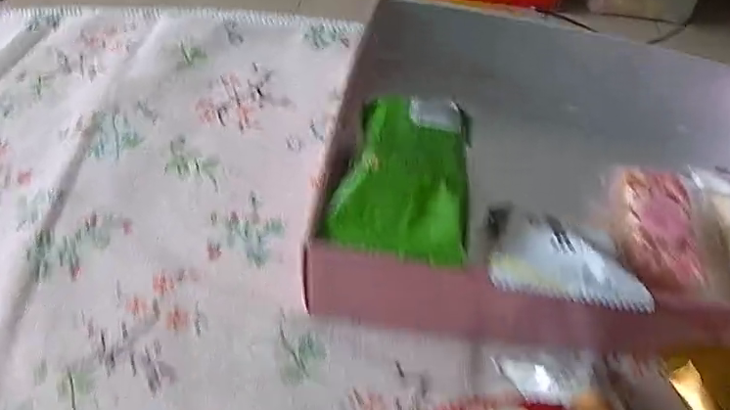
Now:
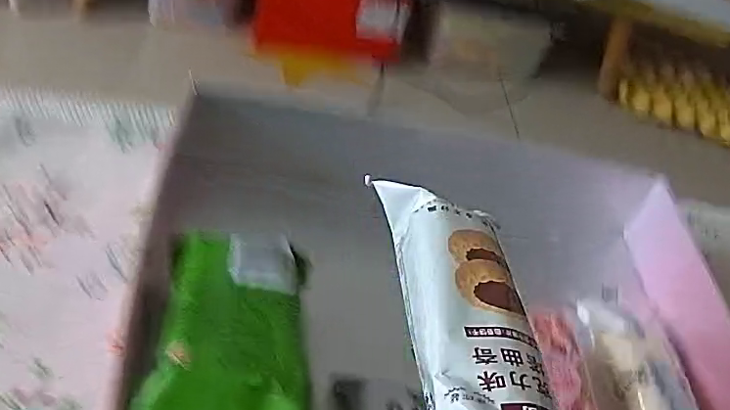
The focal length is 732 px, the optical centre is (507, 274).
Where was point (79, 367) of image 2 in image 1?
[285, 198]
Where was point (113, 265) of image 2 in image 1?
[313, 131]
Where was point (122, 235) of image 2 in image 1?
[322, 112]
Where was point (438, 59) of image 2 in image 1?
[598, 6]
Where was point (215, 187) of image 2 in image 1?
[396, 76]
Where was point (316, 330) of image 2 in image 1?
[476, 180]
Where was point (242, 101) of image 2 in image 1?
[418, 7]
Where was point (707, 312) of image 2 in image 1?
out of view
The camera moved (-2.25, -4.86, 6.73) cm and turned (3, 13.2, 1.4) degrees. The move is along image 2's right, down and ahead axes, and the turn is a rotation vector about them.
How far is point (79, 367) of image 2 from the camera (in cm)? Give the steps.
Same point in image 1: (285, 198)
Lens distortion: too large to triangulate
Depth by eye ≈ 22.9 cm
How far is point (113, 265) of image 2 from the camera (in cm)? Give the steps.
Same point in image 1: (313, 131)
Lens distortion: too large to triangulate
Depth by eye ≈ 26.5 cm
